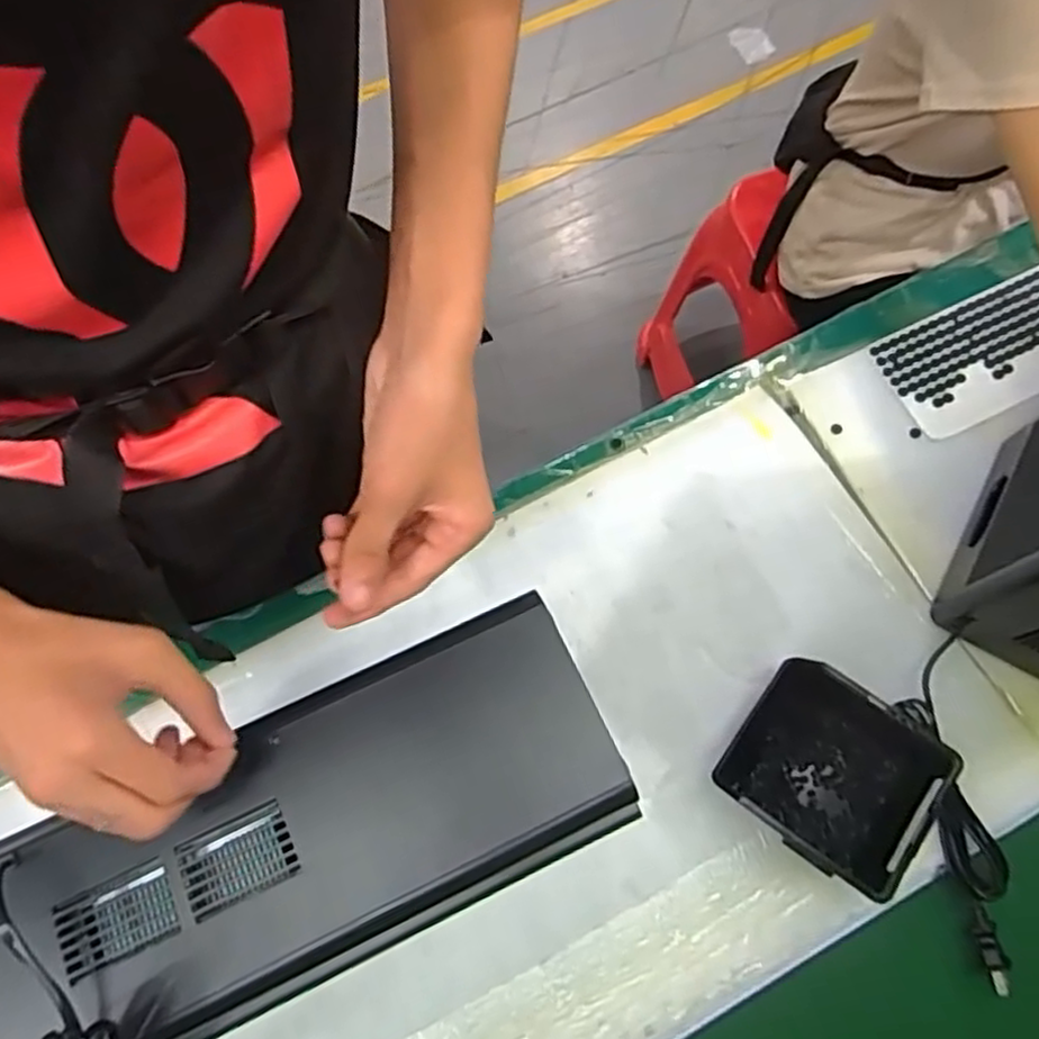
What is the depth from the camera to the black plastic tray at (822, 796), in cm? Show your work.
Edge pixels: (748, 715), (930, 831)
Real size parallel to the image plane: about 15.9 cm
Size in pixels = sqrt((930 - 748)^2 + (831 - 715)^2) = 216 px
Focal length: about 790 px
Distance from the camera = focal length * real size / size in pixels = 790 * 15.9 / 216 = 58.2 cm
